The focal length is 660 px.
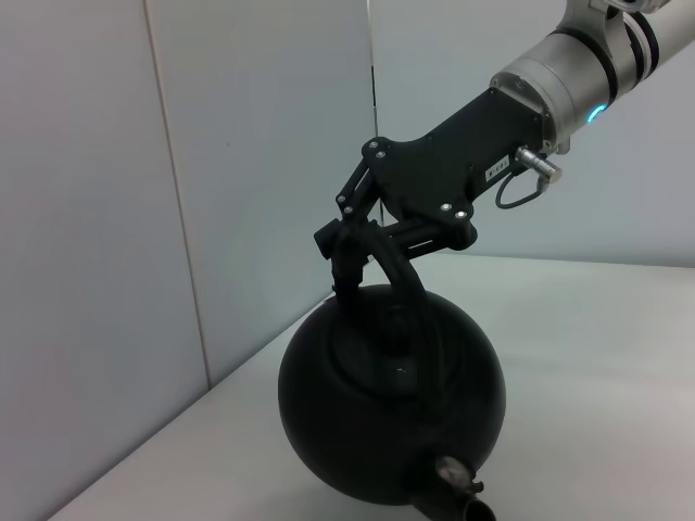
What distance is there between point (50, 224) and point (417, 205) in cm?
25.8

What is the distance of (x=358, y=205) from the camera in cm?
34.7

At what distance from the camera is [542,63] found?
35.5 centimetres

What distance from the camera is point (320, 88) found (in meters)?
0.748

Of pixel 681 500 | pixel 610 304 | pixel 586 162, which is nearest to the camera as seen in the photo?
pixel 681 500

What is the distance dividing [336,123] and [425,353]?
19.80 inches

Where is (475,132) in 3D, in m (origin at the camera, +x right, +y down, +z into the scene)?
(0.071, -0.069, 0.350)

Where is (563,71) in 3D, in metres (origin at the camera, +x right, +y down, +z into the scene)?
(0.117, -0.102, 0.352)

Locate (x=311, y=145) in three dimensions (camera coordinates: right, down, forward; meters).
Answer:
(-0.032, -0.132, 0.740)

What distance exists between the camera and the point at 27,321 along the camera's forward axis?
0.436m

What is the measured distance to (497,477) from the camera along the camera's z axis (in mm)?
455

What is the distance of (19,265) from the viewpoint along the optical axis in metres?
0.427

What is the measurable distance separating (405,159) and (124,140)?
0.247 meters

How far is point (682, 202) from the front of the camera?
764mm

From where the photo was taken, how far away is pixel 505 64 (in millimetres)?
793

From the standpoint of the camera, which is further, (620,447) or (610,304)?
(610,304)

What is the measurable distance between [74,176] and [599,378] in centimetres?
44.4

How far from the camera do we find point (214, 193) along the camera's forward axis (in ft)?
1.951

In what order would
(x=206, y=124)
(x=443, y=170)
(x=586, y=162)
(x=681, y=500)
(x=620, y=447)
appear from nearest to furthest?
(x=443, y=170) < (x=681, y=500) < (x=620, y=447) < (x=206, y=124) < (x=586, y=162)

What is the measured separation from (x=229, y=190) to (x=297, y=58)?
0.587 feet

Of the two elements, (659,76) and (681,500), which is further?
(659,76)

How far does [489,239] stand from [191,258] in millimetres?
453

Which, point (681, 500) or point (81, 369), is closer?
point (681, 500)
